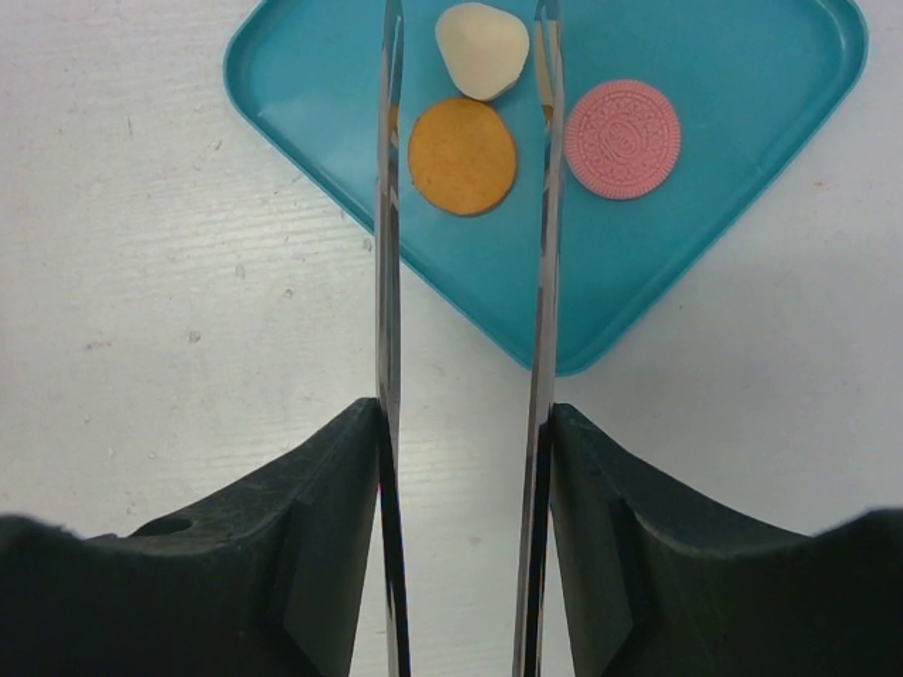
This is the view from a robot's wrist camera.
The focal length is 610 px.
Prompt: If you cut out the pink cookie at x=621, y=123 and the orange cookie at x=459, y=144 and pasted them in a row reversing their left-to-right order, which would be leftmost, the orange cookie at x=459, y=144 or the pink cookie at x=621, y=123?
Options: the pink cookie | the orange cookie
Response: the pink cookie

Prompt: Suppose two copies of the teal plate at x=754, y=62 slid sideways at the same speed in opposite directions. Which way, right or left, is the one that exits the photo first going?
Options: left | right
Response: right

Prompt: Which sits closer to the frame's right border: the pink cookie at x=621, y=123 or the orange cookie at x=459, y=144?
Options: the orange cookie | the pink cookie
Response: the pink cookie

